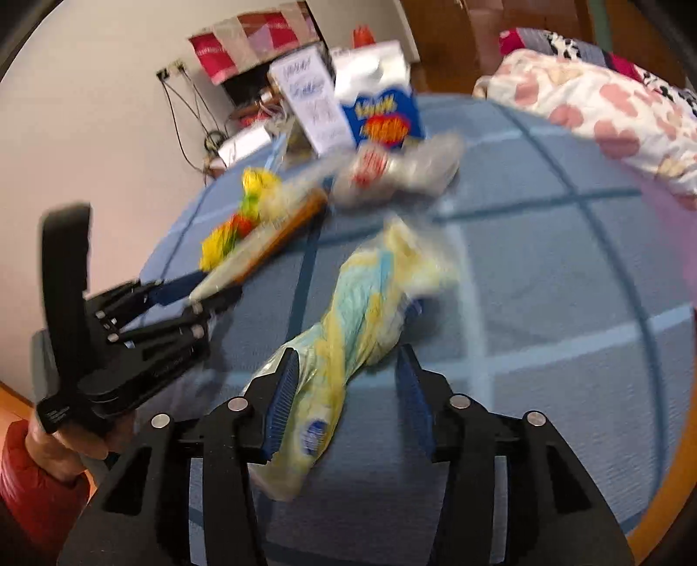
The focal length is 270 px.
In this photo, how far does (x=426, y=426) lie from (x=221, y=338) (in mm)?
169

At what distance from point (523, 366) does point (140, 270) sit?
1.560 metres

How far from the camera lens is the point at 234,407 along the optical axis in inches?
2.89

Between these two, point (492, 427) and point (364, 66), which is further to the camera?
point (364, 66)

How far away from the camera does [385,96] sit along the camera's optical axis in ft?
0.668

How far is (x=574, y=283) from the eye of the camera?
0.111 metres

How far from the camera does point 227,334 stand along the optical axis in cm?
19.2

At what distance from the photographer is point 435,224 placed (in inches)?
7.02

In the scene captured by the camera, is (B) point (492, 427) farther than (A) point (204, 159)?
No

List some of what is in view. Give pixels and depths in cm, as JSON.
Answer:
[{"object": "wrapper", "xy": [262, 248], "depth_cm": 20.7}, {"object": "twisted yellow-and-pale-blue bag", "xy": [349, 340], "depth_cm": 12.6}]

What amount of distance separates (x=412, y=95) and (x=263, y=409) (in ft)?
0.861

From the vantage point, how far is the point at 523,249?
13.8 cm

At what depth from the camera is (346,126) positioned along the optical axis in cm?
26.2

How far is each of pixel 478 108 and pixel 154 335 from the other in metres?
0.389

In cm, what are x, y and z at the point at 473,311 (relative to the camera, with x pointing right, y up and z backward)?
(6.9, -1.4, -13.3)

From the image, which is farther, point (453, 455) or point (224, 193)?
point (224, 193)

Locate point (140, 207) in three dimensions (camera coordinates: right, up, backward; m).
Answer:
(-1.039, 0.400, -1.038)

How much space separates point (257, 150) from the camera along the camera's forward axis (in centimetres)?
38.8
